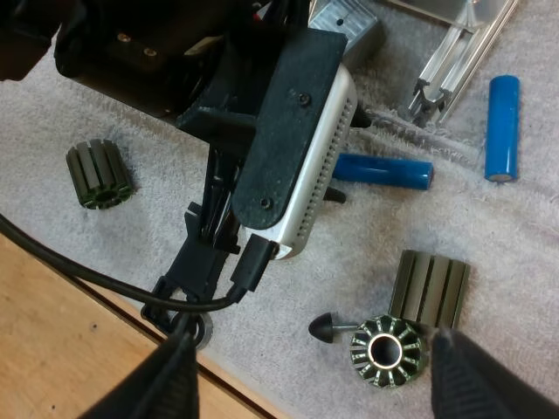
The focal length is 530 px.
**If you slide a sheet of paper down over the printed photo from its top edge, which of the blue cylinder @ (x=501, y=144) or the metal fixture @ (x=387, y=349) gets hidden first? Return JSON.**
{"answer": "the blue cylinder"}

**Trading the positions of the blue cylinder @ (x=501, y=144) and the metal fixture @ (x=387, y=349), which of them, the blue cylinder @ (x=501, y=144) or the metal fixture @ (x=387, y=349), moves to the left? Return JSON.**
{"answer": "the blue cylinder"}

**Which appears later when sweeping across the photo from left to right, the metal fixture @ (x=387, y=349) or the blue cylinder @ (x=501, y=144)? Return JSON.**
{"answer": "the blue cylinder"}

